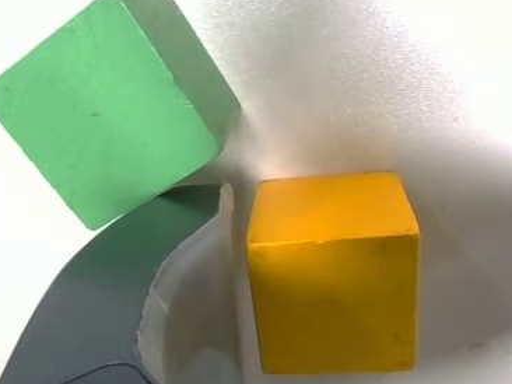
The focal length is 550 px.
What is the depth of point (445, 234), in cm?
16.4
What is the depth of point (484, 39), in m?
0.14
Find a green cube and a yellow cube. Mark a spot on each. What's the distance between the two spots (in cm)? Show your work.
Green cube: at (111, 101), depth ≈ 11.7 cm
Yellow cube: at (333, 272), depth ≈ 12.3 cm
Difference in the image plane ≈ 6.1 cm
Depth difference = 12.3 - 11.7 = 0.6 cm
Straight-line distance = √(difference in the image plane² + depth difference²) = √(6.1² + 0.6²) = 6.1 cm
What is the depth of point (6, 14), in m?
0.15
